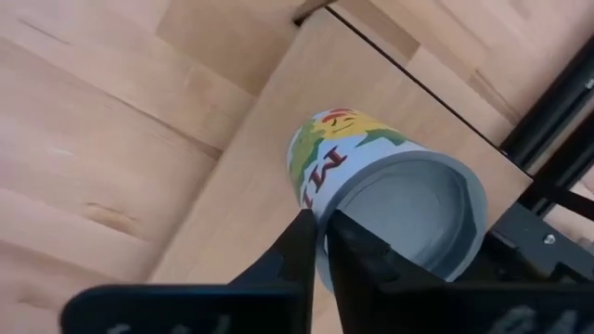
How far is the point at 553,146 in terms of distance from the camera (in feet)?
0.819

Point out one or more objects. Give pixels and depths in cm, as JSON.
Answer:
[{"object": "fruit can", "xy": [390, 209], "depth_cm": 11.6}]

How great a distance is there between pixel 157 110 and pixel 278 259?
6.48 inches

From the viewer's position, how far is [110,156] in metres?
0.201

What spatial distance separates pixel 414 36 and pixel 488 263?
0.556 feet

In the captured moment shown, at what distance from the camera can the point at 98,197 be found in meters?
0.209

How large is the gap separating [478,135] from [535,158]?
92 mm

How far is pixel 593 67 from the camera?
225 mm

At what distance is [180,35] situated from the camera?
18.3cm

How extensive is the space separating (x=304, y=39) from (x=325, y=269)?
0.113 m

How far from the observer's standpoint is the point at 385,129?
0.119 meters

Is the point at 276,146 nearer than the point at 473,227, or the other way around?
the point at 473,227

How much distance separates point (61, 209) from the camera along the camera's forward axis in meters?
0.208

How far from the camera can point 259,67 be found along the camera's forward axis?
197 millimetres

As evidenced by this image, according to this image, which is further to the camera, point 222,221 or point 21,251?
point 21,251

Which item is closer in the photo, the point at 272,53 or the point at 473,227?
the point at 473,227

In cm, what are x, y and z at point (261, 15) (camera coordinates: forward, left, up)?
(18.6, 2.1, 9.5)

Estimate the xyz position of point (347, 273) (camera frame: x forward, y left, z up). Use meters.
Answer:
(0.079, -0.014, -0.028)
